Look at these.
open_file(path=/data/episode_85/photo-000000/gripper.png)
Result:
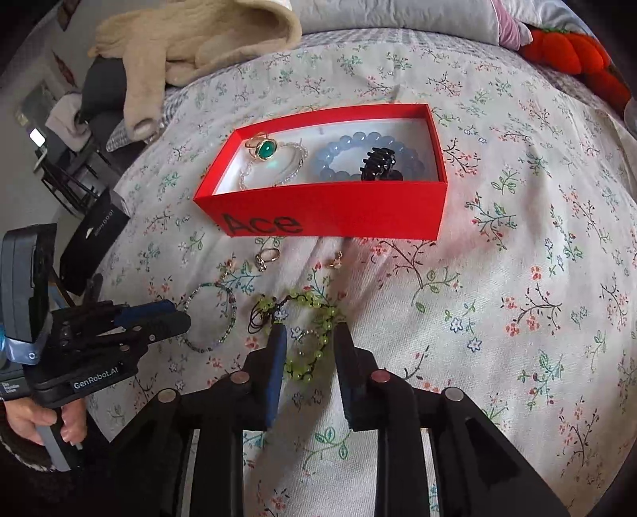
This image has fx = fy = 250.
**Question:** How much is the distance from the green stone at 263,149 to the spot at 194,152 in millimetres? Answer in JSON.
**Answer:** {"answer_mm": 196}

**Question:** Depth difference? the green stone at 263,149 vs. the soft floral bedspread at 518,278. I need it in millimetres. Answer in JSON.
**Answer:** {"answer_mm": 67}

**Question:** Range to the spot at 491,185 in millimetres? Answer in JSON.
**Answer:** {"answer_mm": 158}

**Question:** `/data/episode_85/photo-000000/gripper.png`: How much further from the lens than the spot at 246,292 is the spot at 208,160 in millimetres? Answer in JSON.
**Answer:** {"answer_mm": 101}

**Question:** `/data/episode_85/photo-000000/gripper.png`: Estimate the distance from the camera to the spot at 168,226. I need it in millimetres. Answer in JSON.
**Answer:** {"answer_mm": 247}

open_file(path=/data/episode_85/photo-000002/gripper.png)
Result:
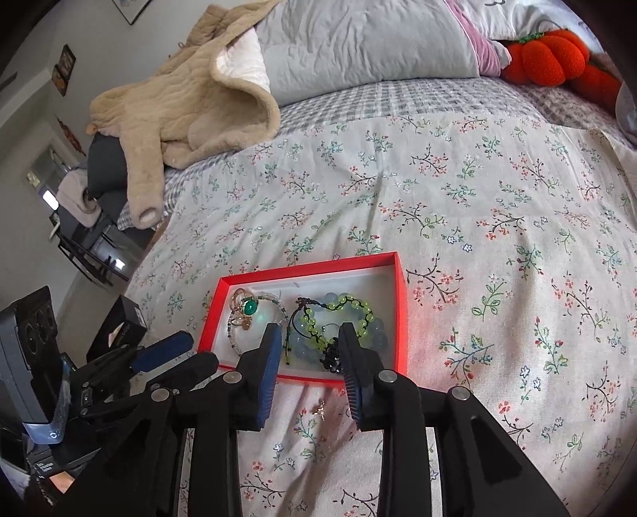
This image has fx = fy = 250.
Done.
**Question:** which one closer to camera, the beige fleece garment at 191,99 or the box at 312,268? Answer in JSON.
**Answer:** {"answer": "box"}

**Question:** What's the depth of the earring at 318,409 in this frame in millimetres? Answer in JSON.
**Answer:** {"answer_mm": 186}

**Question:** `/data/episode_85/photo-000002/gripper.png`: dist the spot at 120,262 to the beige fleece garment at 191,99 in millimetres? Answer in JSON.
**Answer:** {"answer_mm": 2160}

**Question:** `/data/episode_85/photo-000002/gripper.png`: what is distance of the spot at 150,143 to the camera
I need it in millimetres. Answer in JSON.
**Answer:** {"answer_mm": 730}

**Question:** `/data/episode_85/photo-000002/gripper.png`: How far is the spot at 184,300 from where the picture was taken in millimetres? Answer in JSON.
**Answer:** {"answer_mm": 335}

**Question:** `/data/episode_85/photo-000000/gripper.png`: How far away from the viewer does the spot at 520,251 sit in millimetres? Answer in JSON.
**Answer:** {"answer_mm": 125}

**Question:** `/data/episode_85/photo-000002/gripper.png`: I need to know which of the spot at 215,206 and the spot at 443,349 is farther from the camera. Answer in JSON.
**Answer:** {"answer": "spot at 215,206"}

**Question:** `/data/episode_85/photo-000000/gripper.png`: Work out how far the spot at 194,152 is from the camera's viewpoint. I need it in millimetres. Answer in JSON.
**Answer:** {"answer_mm": 308}

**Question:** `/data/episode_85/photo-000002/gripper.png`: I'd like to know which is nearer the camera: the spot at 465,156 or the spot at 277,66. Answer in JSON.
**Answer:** {"answer": "spot at 465,156"}

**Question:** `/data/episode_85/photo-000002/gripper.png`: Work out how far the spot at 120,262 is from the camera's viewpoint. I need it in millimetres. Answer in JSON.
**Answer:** {"answer_mm": 2041}

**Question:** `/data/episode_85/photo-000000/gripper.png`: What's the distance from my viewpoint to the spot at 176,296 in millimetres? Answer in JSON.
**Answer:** {"answer_mm": 205}

